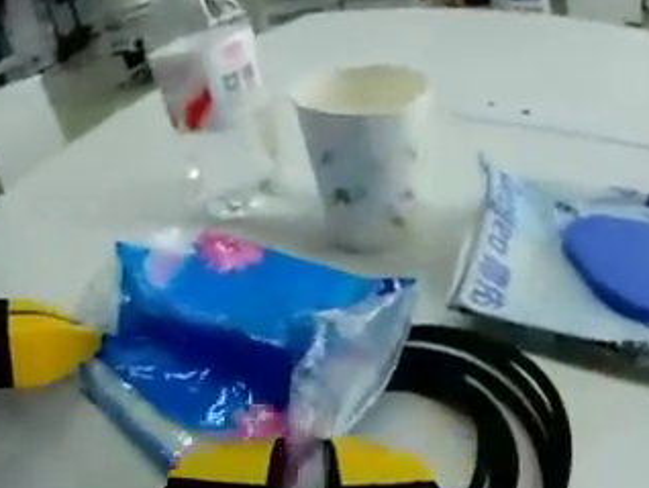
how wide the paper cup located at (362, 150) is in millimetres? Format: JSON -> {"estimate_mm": 50}
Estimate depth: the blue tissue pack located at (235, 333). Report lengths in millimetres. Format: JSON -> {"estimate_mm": 154}
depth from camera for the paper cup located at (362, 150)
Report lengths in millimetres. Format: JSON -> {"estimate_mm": 177}
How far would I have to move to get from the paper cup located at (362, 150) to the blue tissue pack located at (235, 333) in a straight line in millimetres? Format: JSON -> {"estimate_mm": 90}
